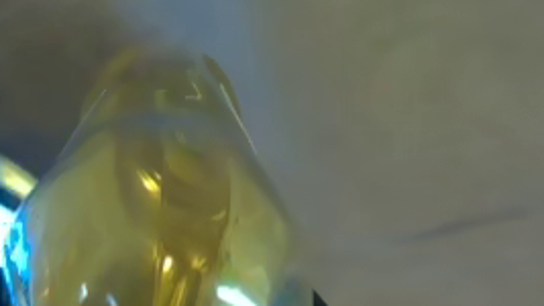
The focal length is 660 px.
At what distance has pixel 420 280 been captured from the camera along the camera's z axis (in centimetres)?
25.1

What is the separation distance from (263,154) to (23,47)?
103 mm

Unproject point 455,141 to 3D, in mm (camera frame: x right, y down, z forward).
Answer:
(56, -4, 217)

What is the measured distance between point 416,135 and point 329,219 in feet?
0.16

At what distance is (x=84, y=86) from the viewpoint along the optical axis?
250 millimetres

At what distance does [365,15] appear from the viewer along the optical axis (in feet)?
0.66

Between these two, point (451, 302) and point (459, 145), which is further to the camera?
point (451, 302)

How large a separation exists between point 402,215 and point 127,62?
11.0 cm

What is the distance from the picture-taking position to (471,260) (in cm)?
24.0

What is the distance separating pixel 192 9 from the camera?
0.22 metres

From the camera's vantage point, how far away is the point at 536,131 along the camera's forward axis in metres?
0.21

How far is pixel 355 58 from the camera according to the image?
0.21 metres

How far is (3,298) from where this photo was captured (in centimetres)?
8.1

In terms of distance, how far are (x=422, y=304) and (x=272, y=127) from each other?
85 millimetres

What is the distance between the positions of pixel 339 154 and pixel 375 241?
3.7 centimetres

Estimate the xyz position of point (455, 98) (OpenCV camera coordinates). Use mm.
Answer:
(54, -17, 209)

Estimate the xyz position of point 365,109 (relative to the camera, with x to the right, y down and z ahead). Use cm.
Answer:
(2.9, -1.5, 22.0)

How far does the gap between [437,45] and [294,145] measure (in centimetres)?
6.1

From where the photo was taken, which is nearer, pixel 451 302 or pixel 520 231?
pixel 520 231

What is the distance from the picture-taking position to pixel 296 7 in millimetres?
208
